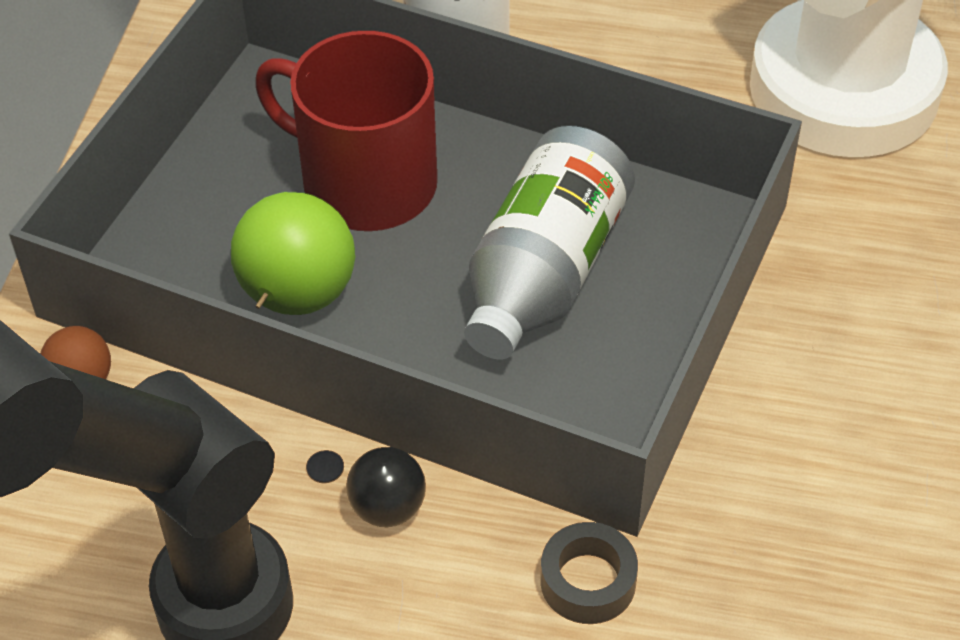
* **the mug at [361, 94] camera depth (centimetres):** 111
* **more distant: the ball at [386, 487] or pixel [439, 46]:** pixel [439, 46]
* **the coin at [325, 466] z-depth (centimetres):** 98
* **direct distance pixel [439, 46]–the coin at [325, 466] (centimetres):** 29
